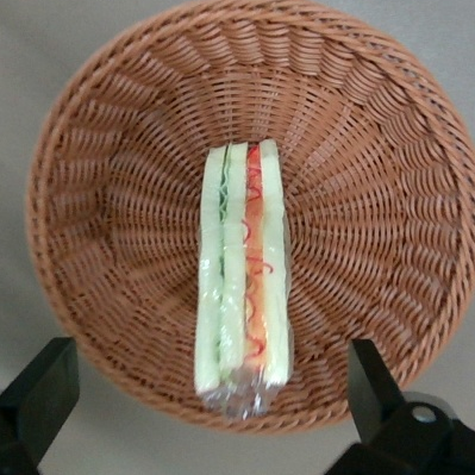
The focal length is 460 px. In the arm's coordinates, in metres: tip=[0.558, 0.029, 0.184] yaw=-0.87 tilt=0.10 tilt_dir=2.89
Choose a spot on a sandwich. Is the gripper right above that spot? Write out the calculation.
Sandwich: pixel (244, 269)
Where the gripper would land: (243, 248)
Offset right in the picture ≈ 0.000 m
Offset up in the picture ≈ -0.011 m
Picture right, in the arm's axes = (cos(yaw), sin(yaw)) = (cos(-0.87), sin(-0.87)) = (0.645, -0.764)
Picture up, in the arm's axes = (-sin(yaw), cos(yaw)) = (0.764, 0.645)
Move = offset right * picture right + offset up * picture up = 0.000 * (0.645, -0.764) + (-0.011) * (0.764, 0.645) = (-0.008, -0.007) m
New position = tip + move = (0.558, 0.029) + (-0.008, -0.007) = (0.550, 0.022) m
Length of the move = sqrt((-0.008)^2 + (-0.007)^2) = 0.011 m
Lined up (within 0.02 m)? 0.011 < 0.02, so yes
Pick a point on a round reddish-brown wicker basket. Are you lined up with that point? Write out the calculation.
Round reddish-brown wicker basket: pixel (379, 204)
Where the gripper would land: (243, 248)
Offset right in the picture ≈ 0.089 m
Offset up in the picture ≈ 0.009 m
Picture right, in the arm's axes = (cos(yaw), sin(yaw)) = (cos(-0.87), sin(-0.87)) = (0.645, -0.764)
Picture up, in the arm's axes = (-sin(yaw), cos(yaw)) = (0.764, 0.645)
Move = offset right * picture right + offset up * picture up = 0.089 * (0.645, -0.764) + 0.009 * (0.764, 0.645) = (0.064, -0.062) m
New position = tip + move = (0.558, 0.029) + (0.064, -0.062) = (0.622, -0.033) m
Length of the move = sqrt(0.064^2 + (-0.062)^2) = 0.089 m
Lined up (within 0.02 m)? 0.089 >= 0.02, so no
